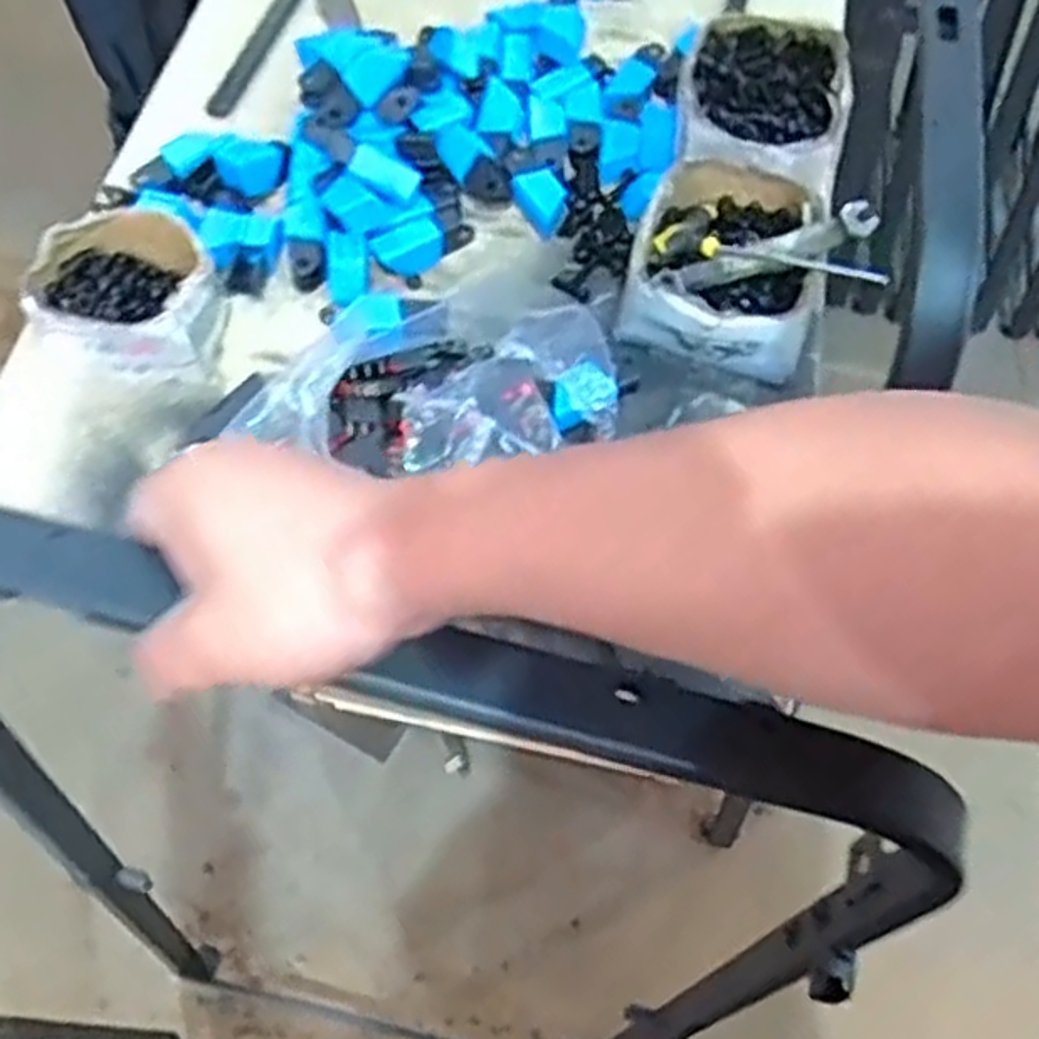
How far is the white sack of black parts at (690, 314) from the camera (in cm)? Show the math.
Edge pixels: (759, 170), (700, 364)
True span ≈ 16.3 cm
Span in the image = √((759 − 700)² + (364 − 170)²) = 203 px
Focal length ≈ 1100 px
Depth = focal length × true span ÷ span in the image = 1100 × 16.3 ÷ 203 = 88.3 cm
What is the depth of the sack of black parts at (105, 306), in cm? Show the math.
Edge pixels: (21, 302), (228, 302)
True span ≈ 15.7 cm
Span in the image = 228 − 21 = 207 px
Depth = focal length × true span ÷ span in the image = 1100 × 15.7 ÷ 207 = 83.4 cm
